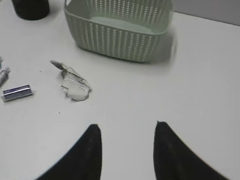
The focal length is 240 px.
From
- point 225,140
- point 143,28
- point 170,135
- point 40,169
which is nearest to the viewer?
point 170,135

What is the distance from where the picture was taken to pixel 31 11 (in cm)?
54.0

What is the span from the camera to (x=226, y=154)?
0.387 metres

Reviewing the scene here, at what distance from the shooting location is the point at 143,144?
15.20 inches

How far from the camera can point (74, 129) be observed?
15.52 inches

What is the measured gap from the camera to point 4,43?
0.500 metres

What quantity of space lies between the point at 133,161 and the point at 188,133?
11.0 cm

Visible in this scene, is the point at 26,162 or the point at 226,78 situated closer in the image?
the point at 26,162

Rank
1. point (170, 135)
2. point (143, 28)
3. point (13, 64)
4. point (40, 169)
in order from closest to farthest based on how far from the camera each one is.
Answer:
point (170, 135), point (40, 169), point (13, 64), point (143, 28)

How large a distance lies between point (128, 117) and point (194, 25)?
0.321 meters

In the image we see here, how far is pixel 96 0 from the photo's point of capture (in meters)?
0.555

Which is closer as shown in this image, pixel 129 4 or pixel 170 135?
pixel 170 135

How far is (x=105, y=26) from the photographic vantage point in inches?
16.82

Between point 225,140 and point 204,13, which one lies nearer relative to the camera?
point 225,140

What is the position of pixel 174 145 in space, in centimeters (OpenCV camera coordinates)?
(2.1, 2.2, 9.3)

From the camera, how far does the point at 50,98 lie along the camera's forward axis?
0.427 m

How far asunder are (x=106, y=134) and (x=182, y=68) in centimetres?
22.0

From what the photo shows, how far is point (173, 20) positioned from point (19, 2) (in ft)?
1.159

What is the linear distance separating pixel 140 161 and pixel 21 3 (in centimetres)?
41.4

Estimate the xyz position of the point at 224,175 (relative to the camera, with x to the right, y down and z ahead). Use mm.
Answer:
(162, 133, 366)

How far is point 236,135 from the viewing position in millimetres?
410

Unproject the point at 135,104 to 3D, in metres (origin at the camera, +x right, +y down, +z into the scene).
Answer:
(0.028, 0.027, 0.432)

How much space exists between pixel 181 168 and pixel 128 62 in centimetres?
42.4
